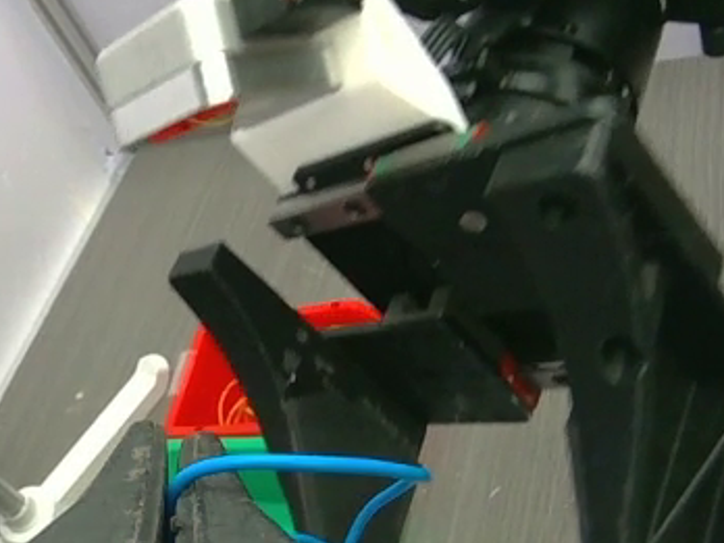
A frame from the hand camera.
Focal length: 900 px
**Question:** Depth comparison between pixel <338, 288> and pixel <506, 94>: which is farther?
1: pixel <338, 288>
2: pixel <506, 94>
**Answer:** 1

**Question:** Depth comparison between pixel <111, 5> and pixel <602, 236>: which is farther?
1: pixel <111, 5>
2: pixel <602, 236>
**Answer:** 1

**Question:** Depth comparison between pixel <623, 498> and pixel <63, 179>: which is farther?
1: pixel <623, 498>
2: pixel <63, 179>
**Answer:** 2

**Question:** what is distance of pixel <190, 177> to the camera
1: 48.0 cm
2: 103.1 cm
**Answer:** 2

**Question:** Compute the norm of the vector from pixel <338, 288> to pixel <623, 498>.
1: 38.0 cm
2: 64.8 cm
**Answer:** 2

